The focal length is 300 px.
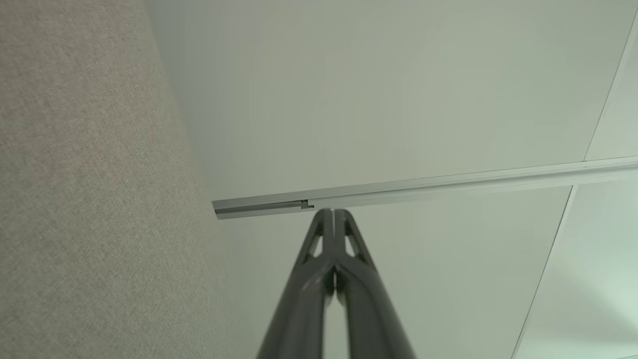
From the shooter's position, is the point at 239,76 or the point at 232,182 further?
the point at 232,182

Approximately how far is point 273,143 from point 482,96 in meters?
0.43

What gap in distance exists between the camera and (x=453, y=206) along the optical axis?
2.258 ft

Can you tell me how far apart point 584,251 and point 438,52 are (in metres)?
0.70

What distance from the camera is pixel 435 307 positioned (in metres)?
0.86

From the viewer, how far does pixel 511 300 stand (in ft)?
2.79

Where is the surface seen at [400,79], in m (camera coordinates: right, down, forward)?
(0.152, -0.189, 0.552)

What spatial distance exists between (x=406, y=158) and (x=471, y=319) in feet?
2.01

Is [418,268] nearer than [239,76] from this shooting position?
No

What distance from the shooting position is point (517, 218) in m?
0.70

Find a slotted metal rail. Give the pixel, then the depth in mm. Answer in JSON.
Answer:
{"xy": [437, 185], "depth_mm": 662}

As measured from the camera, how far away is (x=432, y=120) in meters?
0.59

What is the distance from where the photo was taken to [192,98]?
0.58 meters

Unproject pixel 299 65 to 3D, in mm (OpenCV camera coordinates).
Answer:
(-36, -209, 546)

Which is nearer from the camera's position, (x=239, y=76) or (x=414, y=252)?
(x=239, y=76)

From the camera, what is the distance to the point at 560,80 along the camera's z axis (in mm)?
538

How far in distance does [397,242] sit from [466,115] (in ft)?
1.12

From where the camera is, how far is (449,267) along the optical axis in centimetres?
77.9
